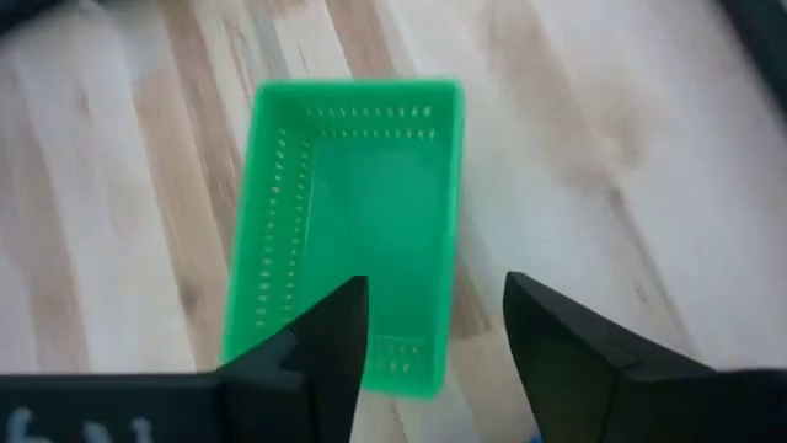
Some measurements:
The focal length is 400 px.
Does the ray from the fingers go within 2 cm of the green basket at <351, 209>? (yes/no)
No.
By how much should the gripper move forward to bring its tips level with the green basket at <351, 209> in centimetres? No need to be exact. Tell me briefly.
15 cm forward.
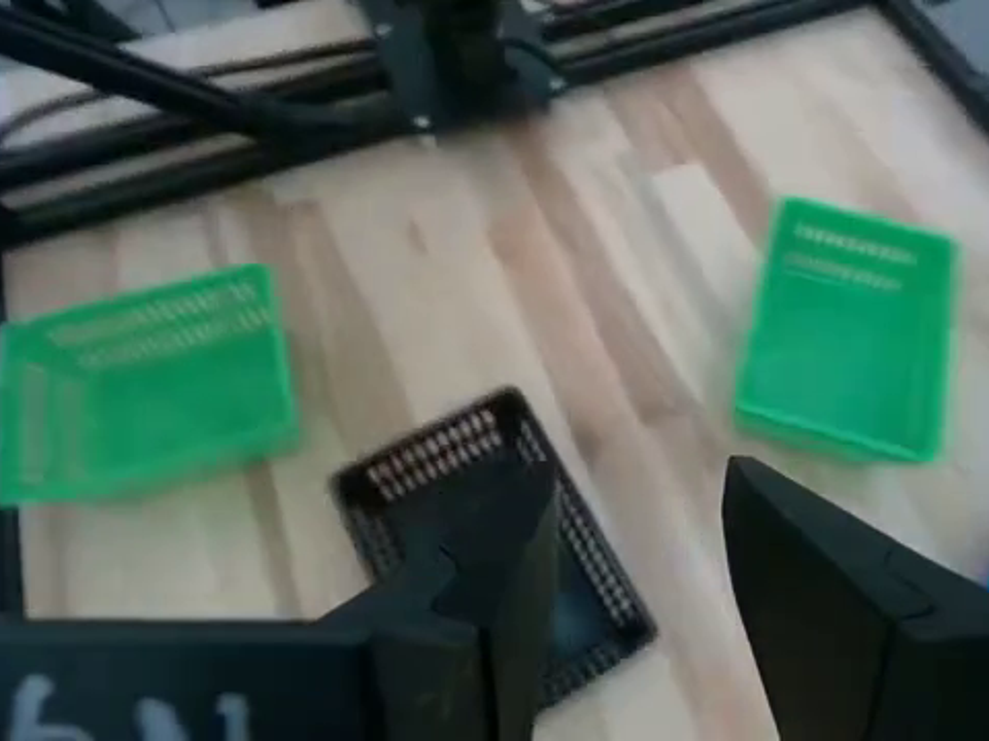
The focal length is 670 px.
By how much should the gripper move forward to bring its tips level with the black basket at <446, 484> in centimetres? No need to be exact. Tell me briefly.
26 cm forward.
